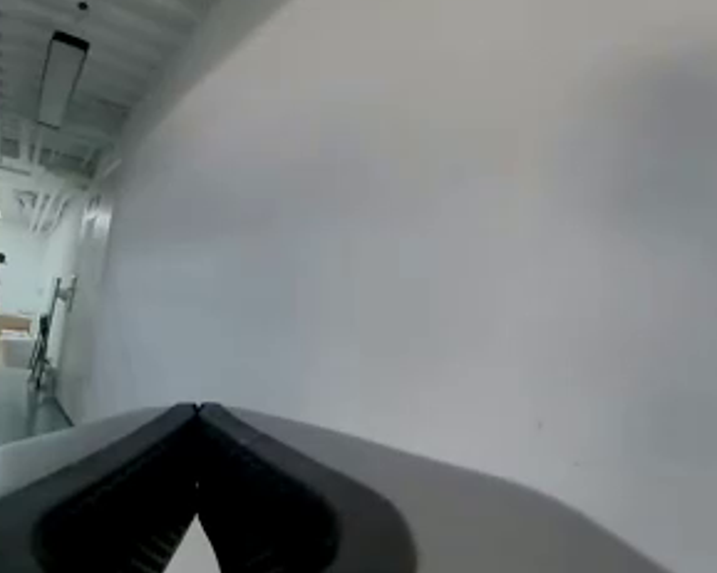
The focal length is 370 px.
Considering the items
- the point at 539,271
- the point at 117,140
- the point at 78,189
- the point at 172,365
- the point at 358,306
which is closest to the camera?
the point at 539,271

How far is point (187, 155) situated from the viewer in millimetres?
1360

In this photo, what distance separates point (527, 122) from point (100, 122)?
301.1 centimetres

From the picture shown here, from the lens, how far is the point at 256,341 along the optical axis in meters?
0.908

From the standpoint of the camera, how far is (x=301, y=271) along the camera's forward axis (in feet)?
2.744

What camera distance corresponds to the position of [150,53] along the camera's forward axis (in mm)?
1675

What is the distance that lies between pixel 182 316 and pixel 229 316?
0.305 meters

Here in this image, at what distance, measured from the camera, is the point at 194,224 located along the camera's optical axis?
4.002 ft

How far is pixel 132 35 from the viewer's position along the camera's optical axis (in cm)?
149.5

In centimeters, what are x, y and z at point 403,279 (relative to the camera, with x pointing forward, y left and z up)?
(66.6, -7.5, 1.2)

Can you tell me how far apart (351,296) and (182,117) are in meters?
1.300

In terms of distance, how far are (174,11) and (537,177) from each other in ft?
5.968

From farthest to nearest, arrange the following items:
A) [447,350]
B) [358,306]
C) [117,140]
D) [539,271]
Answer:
1. [117,140]
2. [358,306]
3. [447,350]
4. [539,271]

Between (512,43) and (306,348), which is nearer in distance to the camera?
(512,43)

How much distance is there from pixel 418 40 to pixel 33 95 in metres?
2.922

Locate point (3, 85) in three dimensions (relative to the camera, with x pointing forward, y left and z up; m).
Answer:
(1.633, 2.456, 1.465)

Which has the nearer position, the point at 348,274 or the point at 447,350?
the point at 447,350

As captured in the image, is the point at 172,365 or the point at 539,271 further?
the point at 172,365

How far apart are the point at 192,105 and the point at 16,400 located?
8.938 ft

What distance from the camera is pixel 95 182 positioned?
8.624 ft

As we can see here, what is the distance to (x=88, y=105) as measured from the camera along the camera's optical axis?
2147mm

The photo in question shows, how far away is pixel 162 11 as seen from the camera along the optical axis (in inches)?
53.60

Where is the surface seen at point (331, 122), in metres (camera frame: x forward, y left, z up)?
(0.816, 0.045, 0.365)
